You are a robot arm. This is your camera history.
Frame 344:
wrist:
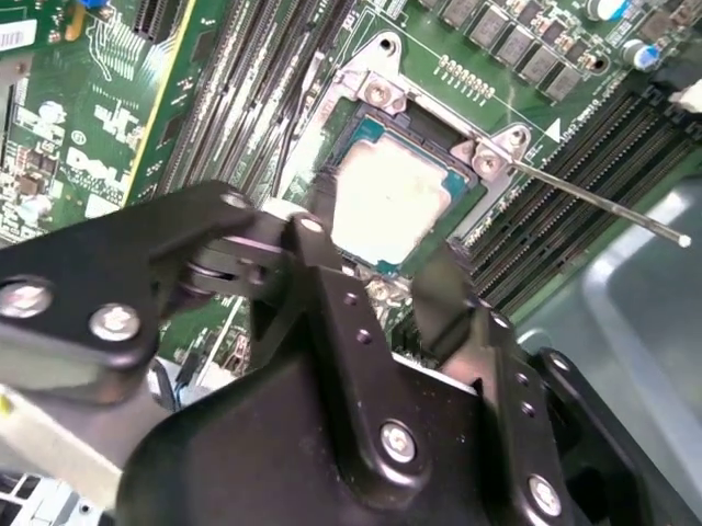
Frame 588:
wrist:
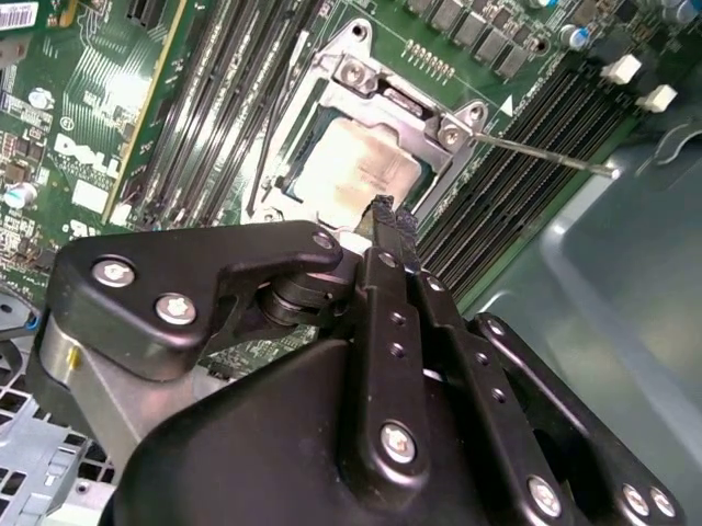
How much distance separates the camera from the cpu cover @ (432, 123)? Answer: 0.174 meters
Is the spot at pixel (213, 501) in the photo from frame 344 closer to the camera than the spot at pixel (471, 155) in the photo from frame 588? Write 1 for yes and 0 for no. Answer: 1
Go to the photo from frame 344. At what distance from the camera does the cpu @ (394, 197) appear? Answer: 0.161 meters
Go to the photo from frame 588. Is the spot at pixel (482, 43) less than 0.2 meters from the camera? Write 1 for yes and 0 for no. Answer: 1
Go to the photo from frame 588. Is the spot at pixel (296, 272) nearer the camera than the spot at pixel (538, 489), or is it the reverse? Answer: the spot at pixel (538, 489)
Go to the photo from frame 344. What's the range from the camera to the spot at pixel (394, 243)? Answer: 0.172 meters
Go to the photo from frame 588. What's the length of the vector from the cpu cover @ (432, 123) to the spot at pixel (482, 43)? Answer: 0.033 meters
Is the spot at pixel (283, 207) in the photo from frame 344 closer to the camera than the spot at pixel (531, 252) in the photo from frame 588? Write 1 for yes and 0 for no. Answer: 1
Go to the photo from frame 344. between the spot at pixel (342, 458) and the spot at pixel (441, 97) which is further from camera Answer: the spot at pixel (441, 97)
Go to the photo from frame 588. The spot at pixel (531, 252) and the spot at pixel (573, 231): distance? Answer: 0.021 meters
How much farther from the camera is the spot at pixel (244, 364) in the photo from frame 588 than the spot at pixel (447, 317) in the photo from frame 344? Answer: 0.114 meters
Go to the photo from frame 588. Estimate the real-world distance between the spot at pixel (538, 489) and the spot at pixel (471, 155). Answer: 0.144 meters
